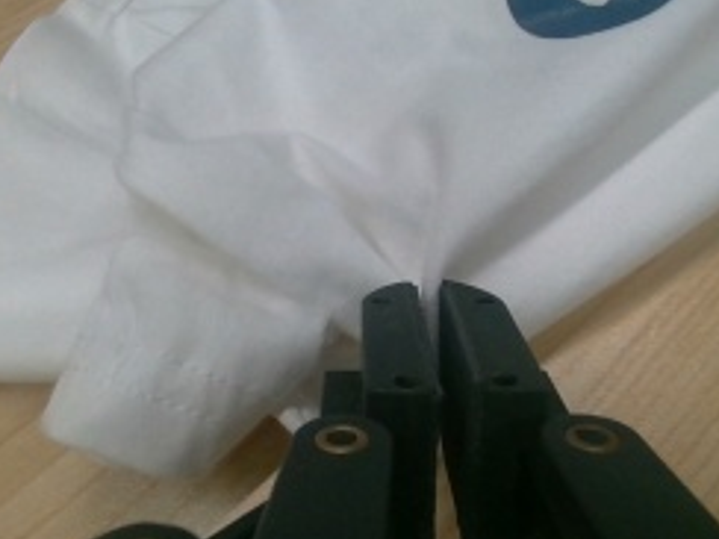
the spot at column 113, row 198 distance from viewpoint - 135 millimetres
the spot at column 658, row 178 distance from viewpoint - 118 millimetres
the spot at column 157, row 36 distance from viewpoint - 169 millimetres
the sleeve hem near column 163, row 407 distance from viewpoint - 97 millimetres
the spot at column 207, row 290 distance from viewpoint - 108 millimetres
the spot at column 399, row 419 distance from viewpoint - 75 millimetres
